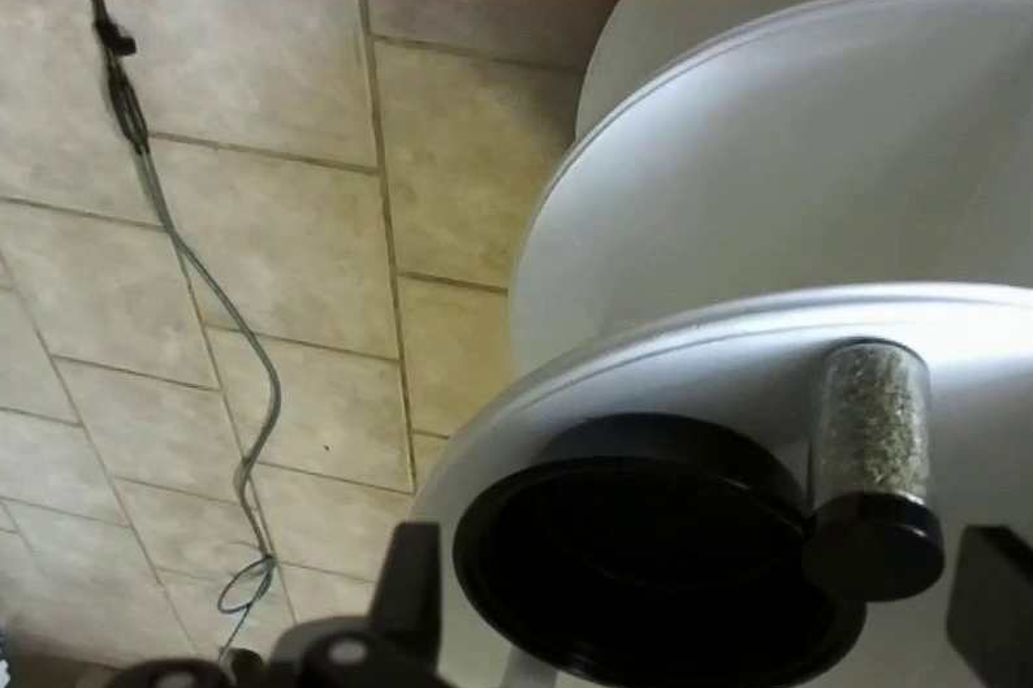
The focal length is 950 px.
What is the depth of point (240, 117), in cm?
111.6
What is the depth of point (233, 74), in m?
1.07
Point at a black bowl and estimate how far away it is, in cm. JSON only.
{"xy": [655, 572], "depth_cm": 49.2}
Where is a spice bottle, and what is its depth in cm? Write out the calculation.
Position in the image: (873, 433)
Edges: (873, 342), (873, 602)
Size in pixels = 602 − 342 = 260 px
True size ≈ 9.7 cm
Distance from the camera = focal length × true size / size in pixels = 950 × 9.7 / 260 = 35.4 cm
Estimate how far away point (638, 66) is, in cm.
79.7
